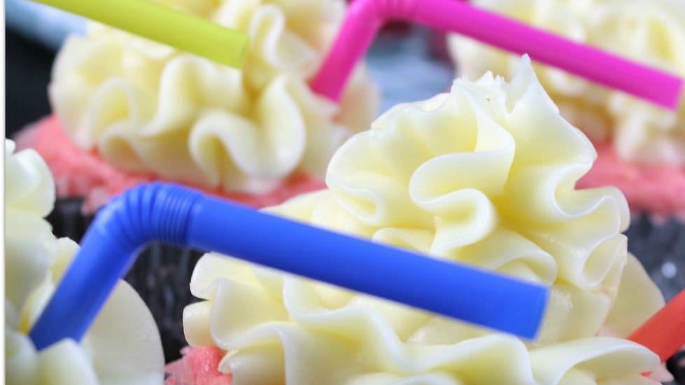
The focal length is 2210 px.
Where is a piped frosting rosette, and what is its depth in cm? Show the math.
Location: (429, 362)
Edge pixels: (192, 344), (630, 255)
Size in pixels = sqrt((630 - 192)**2 + (344 - 255)**2) = 447 px
True size ~ 6.6 cm
Distance = focal length * true size / size in pixels = 2210 * 6.6 / 447 = 32.6 cm
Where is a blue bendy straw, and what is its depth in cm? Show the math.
Location: (282, 255)
Edge pixels: (80, 248), (545, 288)
Size in pixels = sqrt((545 - 80)**2 + (288 - 248)**2) = 467 px
True size ~ 6.0 cm
Distance = focal length * true size / size in pixels = 2210 * 6.0 / 467 = 28.4 cm
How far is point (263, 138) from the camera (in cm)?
40.4
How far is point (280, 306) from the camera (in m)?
0.328
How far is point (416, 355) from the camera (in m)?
0.316
